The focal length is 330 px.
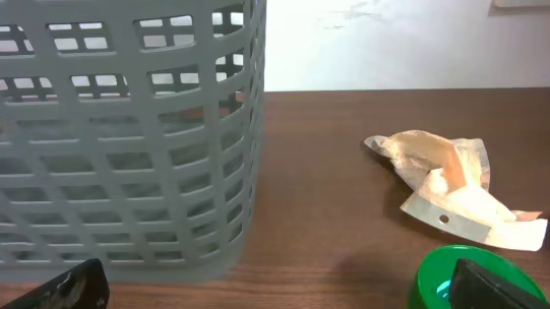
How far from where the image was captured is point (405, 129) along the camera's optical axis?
481mm

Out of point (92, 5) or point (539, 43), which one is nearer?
point (92, 5)

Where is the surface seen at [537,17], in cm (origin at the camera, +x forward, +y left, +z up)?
(51.7, -42.2, 22.0)

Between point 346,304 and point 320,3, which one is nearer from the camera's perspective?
point 346,304

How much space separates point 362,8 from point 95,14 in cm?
48.0

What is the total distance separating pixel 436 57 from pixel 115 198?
1.835 ft

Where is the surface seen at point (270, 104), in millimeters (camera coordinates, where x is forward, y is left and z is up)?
(569, 7, 86)

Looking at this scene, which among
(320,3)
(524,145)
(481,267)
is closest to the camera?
(481,267)

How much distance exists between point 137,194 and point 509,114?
560mm

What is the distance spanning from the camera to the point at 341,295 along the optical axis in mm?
265

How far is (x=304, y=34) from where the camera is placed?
1.813ft

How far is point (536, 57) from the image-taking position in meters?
0.557

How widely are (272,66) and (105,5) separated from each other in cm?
47.5

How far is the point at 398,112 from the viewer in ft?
1.734

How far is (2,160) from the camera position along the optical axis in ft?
0.615

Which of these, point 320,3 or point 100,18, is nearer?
point 100,18

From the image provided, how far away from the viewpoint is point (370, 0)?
1.695 feet

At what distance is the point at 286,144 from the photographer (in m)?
0.457

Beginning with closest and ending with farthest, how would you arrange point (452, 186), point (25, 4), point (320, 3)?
point (25, 4)
point (452, 186)
point (320, 3)

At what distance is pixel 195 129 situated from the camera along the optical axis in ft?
0.583

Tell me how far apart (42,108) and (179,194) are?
3.27 inches

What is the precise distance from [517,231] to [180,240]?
264mm

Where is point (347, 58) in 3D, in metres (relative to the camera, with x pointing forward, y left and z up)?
(0.574, -0.126, 0.168)
